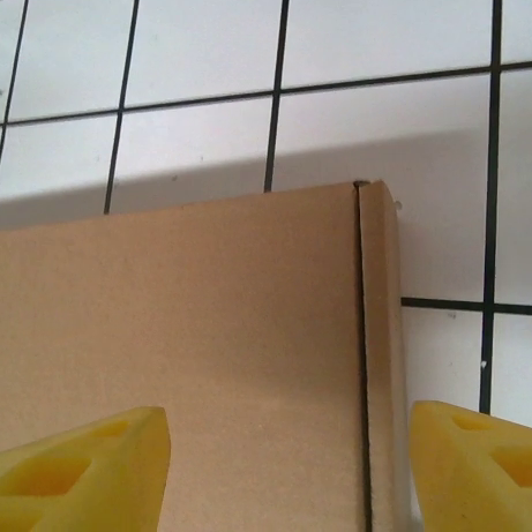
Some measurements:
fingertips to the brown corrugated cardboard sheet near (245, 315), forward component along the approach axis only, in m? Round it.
0.06 meters
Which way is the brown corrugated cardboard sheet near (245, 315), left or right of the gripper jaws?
Left
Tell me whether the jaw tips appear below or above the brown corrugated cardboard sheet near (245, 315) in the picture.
Below
